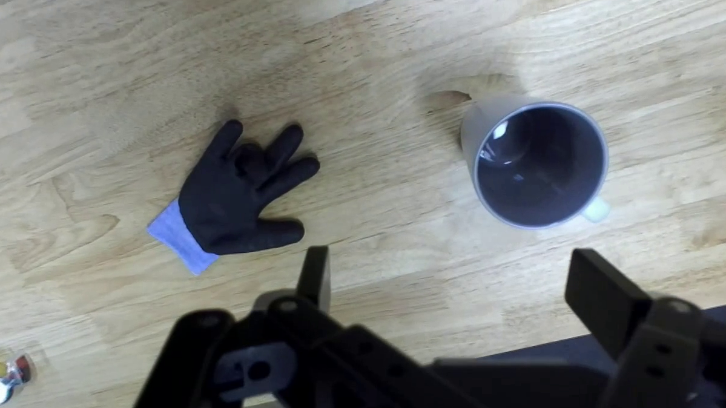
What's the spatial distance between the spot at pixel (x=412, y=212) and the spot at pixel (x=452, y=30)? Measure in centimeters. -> 16.8 centimeters
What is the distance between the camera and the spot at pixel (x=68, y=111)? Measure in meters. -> 0.429 meters
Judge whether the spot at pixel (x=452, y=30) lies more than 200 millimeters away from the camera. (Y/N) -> Y
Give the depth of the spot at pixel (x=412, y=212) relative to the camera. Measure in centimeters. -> 43.6 centimeters
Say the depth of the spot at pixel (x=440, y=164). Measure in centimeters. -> 41.7 centimeters
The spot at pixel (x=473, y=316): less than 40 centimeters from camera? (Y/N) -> N
